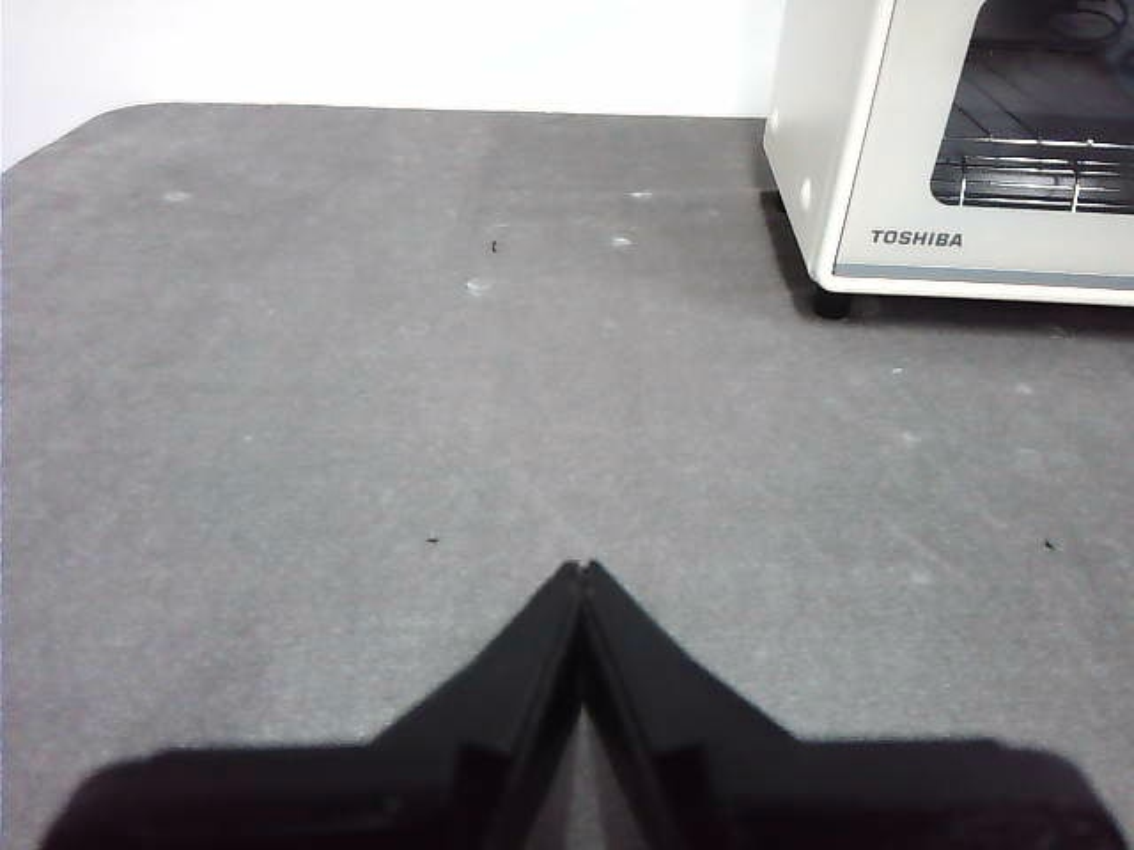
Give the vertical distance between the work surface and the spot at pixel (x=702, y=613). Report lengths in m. It's 0.000 m up.
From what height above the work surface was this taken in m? It's 0.201 m up.
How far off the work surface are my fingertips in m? The tips are 0.103 m up.
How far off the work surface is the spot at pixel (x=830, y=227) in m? It's 0.053 m up.
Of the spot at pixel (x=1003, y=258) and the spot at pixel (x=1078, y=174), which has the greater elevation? It's the spot at pixel (x=1078, y=174).
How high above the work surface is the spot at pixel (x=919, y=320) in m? It's 0.000 m up.
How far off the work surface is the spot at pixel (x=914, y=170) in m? It's 0.082 m up.
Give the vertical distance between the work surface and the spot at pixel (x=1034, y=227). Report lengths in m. It's 0.059 m up.
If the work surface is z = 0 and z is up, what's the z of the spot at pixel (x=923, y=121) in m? It's 0.102 m up.
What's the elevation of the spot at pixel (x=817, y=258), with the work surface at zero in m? It's 0.036 m up.
